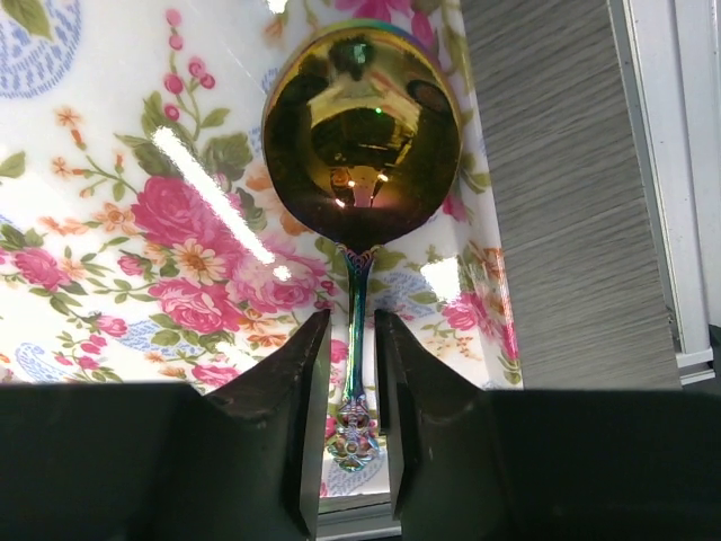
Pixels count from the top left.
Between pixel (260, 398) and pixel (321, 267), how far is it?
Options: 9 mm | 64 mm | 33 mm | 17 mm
64 mm
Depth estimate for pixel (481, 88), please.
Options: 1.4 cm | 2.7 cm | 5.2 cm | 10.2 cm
10.2 cm
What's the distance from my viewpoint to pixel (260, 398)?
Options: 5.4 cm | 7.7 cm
7.7 cm
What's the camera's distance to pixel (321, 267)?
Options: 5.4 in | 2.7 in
5.4 in
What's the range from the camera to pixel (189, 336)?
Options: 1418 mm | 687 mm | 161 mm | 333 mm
161 mm
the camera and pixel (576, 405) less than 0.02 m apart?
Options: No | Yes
No
